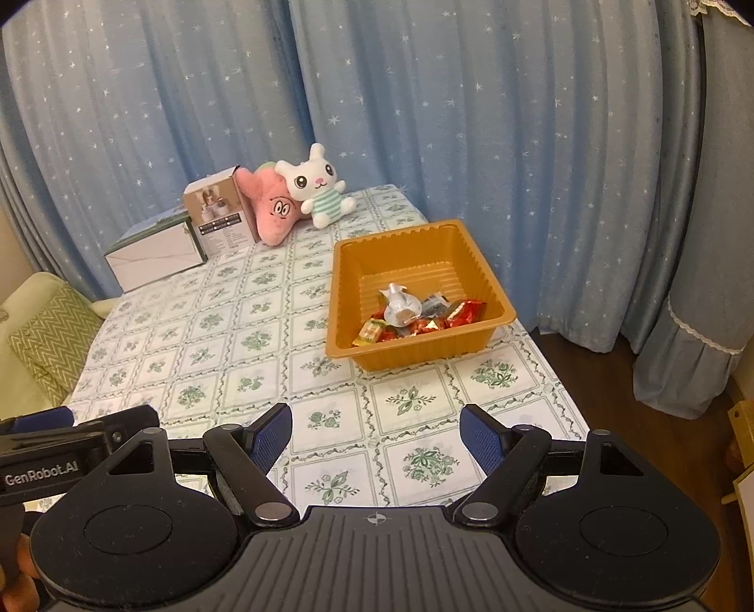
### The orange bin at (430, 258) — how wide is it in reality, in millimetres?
I'd estimate 220mm.

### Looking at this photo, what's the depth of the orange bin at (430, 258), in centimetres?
I'd estimate 60.0cm.

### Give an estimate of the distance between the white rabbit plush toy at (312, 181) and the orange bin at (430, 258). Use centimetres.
Close to 34.6cm.

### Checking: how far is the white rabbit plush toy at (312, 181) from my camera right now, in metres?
0.742m.

